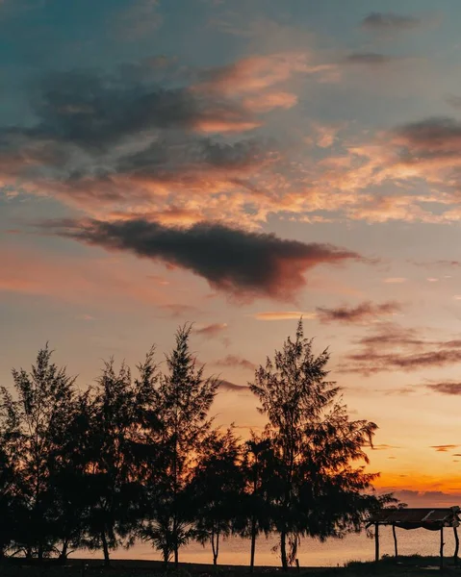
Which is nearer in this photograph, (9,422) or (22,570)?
(22,570)

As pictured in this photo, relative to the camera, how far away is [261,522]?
51156 millimetres

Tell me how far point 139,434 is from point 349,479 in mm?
14225

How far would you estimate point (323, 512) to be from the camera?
1989 inches

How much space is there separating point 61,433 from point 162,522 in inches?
350

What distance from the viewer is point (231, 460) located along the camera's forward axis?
53.0 meters

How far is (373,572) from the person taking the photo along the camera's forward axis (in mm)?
47156

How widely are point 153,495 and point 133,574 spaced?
8.27 metres

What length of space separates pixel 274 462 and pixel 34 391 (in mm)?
17408

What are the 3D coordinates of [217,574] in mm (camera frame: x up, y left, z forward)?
(-16274, 711, 44594)

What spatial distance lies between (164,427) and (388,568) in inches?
652

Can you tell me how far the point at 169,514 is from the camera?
49750 mm

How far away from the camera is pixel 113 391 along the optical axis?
5203 centimetres

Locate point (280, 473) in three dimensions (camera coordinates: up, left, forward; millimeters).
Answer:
(-12220, -3301, 51750)

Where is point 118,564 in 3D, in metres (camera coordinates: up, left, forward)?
(-19.34, 7.80, 54.84)

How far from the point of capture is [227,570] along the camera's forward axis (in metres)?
48.9

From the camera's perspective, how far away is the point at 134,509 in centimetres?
4922

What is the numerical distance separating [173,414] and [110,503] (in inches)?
264

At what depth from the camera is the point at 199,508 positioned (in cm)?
5084

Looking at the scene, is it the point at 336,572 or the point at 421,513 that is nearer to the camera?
the point at 336,572
